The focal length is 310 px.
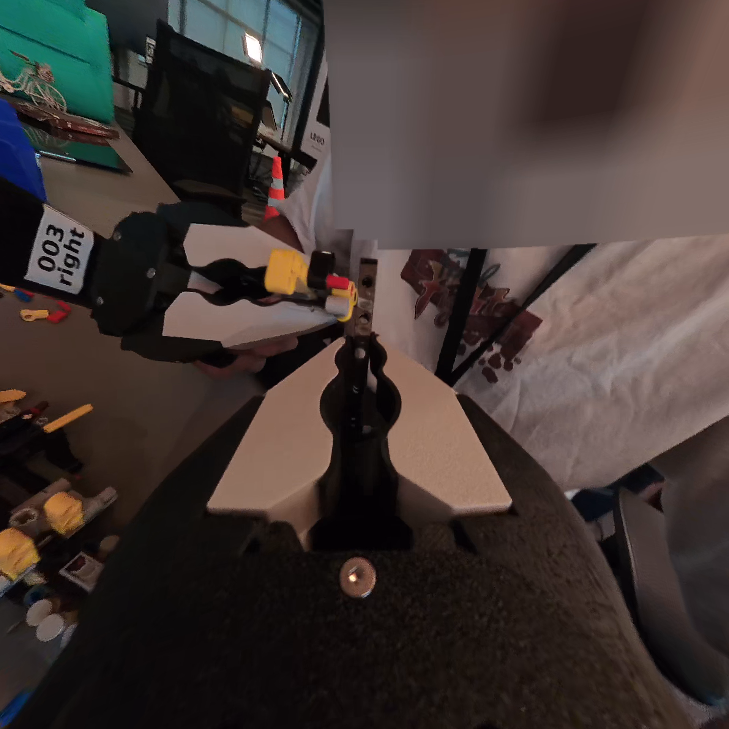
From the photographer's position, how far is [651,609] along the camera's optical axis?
0.926 feet

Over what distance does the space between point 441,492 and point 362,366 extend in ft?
0.258

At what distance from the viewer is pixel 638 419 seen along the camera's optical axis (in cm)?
22.2

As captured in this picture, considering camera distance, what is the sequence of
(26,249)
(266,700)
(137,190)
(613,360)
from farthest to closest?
(137,190), (613,360), (26,249), (266,700)

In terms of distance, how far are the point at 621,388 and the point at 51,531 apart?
0.331 metres

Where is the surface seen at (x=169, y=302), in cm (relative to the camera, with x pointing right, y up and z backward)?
(-11.1, 3.6, -17.4)

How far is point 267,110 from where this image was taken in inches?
152.76

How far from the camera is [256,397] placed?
0.312ft

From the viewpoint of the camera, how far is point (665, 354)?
0.665 feet

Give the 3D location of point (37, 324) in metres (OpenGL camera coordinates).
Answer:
(-0.278, 0.034, -0.259)

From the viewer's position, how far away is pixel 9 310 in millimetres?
261

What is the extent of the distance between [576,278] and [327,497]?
25.4 cm

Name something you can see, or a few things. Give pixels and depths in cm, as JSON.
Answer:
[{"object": "yellow sub-assembly", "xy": [311, 282], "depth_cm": 11.8}]

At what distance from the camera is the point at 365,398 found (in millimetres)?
247

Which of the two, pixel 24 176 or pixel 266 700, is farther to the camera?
pixel 24 176

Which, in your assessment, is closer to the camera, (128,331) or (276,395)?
(276,395)

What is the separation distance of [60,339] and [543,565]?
35.5 centimetres

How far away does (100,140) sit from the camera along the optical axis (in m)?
0.786
